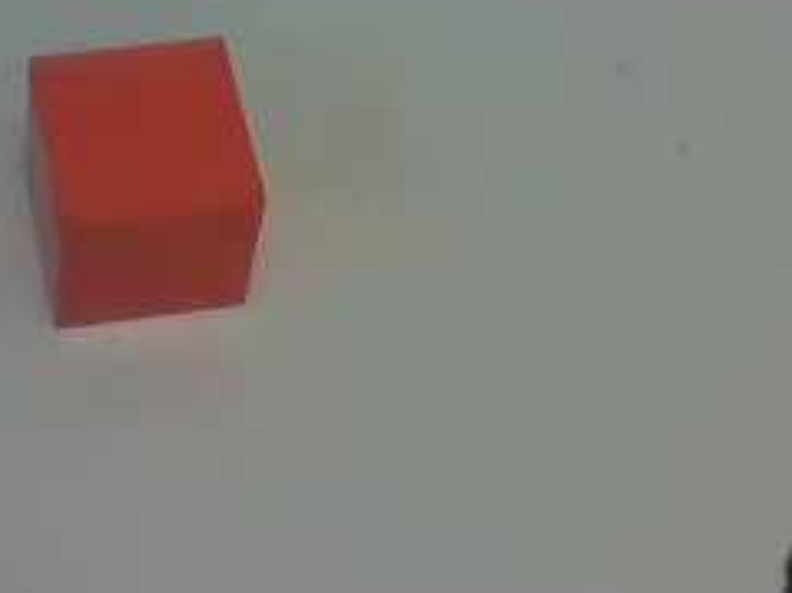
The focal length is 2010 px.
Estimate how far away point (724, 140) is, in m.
0.437
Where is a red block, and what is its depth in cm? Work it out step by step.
Position in the image: (144, 160)
Opposite edges: (128, 47), (162, 313)
Span in the image = sqrt((162 - 128)^2 + (313 - 47)^2) = 268 px
True span ≈ 5.4 cm
Depth = focal length * true span / span in the image = 2010 * 5.4 / 268 = 40.5 cm
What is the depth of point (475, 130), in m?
0.437
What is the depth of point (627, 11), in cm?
45.8
